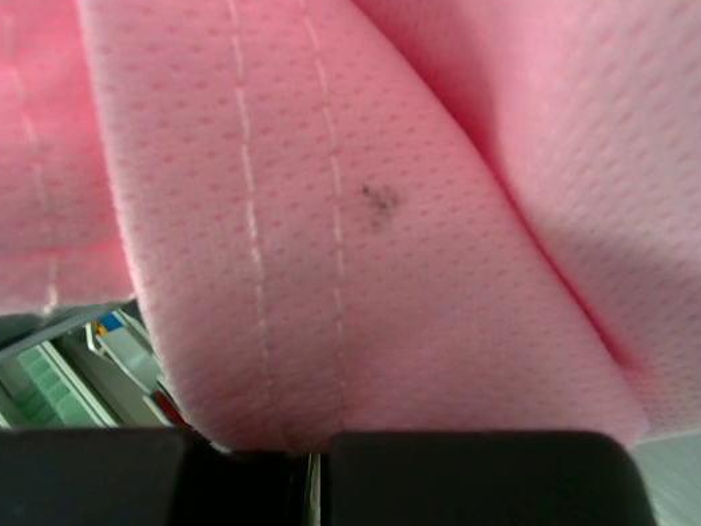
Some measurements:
how far away is the spot at pixel (x=39, y=127) from the camera in this shot
(Unit: mm) Leave out the unit. Answer: 61
From where this photo was taken, how far away is the stitched hem at (x=290, y=275)? (Unit: mm) Leave out the unit. Answer: 61
Which object lies further away from the lens, the spot at pixel (x=423, y=298) or the spot at pixel (x=72, y=358)? Answer: spot at pixel (x=72, y=358)
